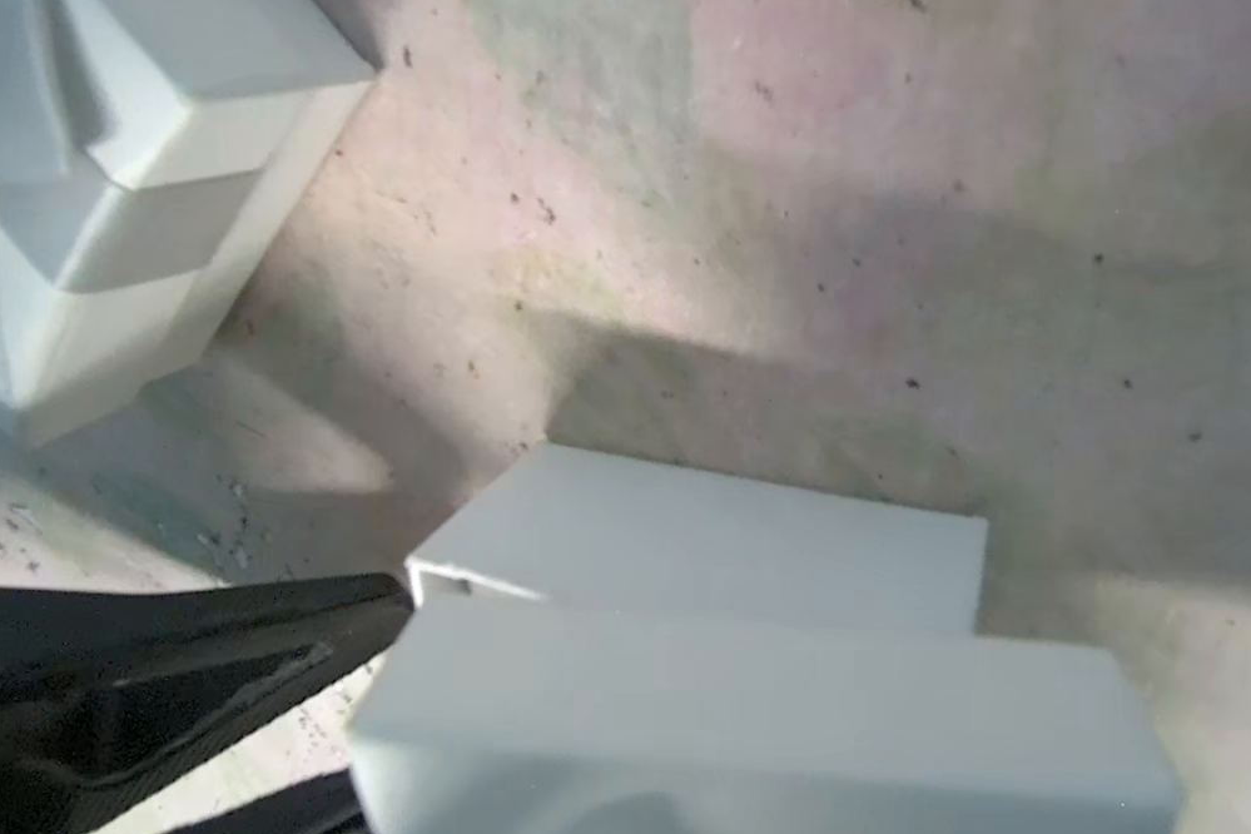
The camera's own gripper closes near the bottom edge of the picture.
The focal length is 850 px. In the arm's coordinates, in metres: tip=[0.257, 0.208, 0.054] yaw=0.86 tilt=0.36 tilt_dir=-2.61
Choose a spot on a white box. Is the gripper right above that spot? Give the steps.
White box: pixel (587, 530)
Where the gripper would land: (840, 603)
Error right in the picture ≈ -0.032 m
Error up in the picture ≈ 0.016 m
Picture right, in the arm's axes = (cos(yaw), sin(yaw)) = (cos(0.86), sin(0.86)) = (0.652, 0.758)
Picture up, in the arm's axes = (-sin(yaw), cos(yaw)) = (-0.758, 0.652)
Move = error right × picture right + error up × picture up = -0.032 × (0.652, 0.758) + 0.016 × (-0.758, 0.652) = (-0.033, -0.014) m
New position = tip + move = (0.257, 0.208) + (-0.033, -0.014) = (0.224, 0.194) m
Distance to move = √((-0.033)² + (-0.014)²) = 0.036 m
Lined up (within 0.02 m)? 0.036 ≥ 0.02, so no
